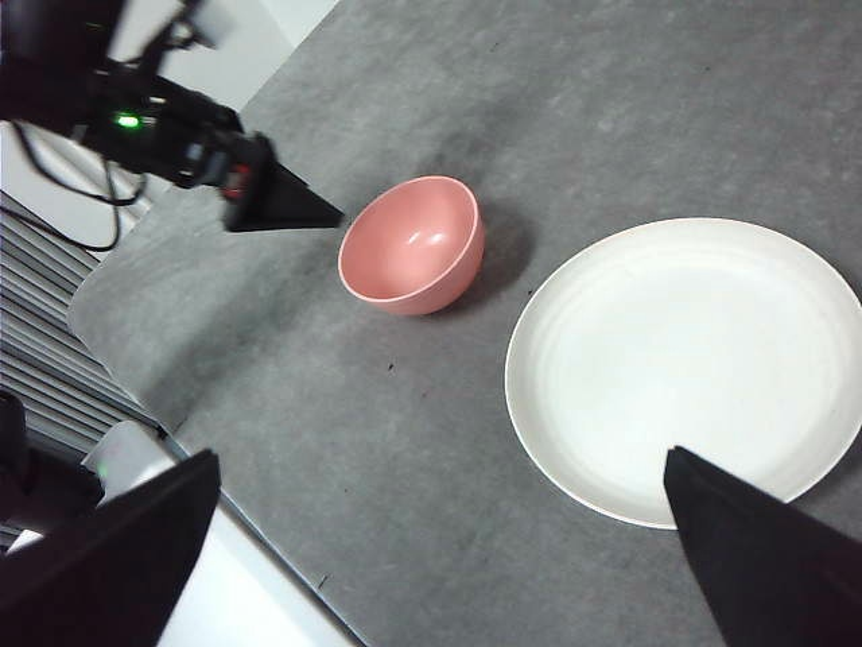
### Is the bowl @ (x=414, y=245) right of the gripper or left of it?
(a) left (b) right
(a) left

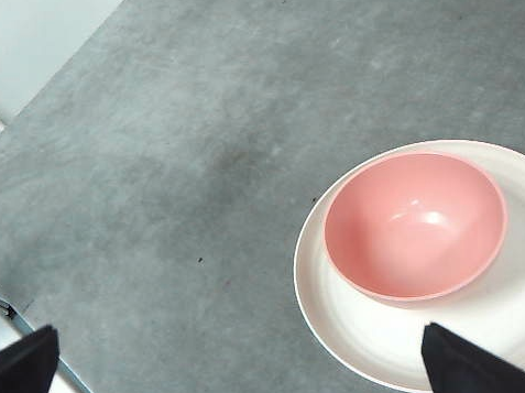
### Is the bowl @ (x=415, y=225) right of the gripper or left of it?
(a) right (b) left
(a) right

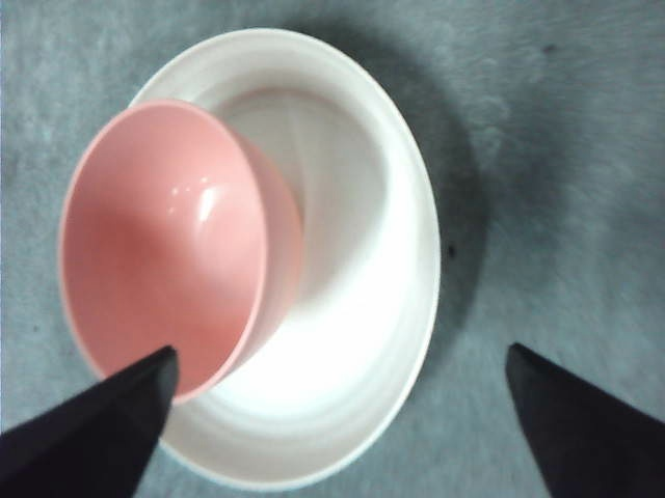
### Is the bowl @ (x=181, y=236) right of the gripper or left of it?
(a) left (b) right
(a) left

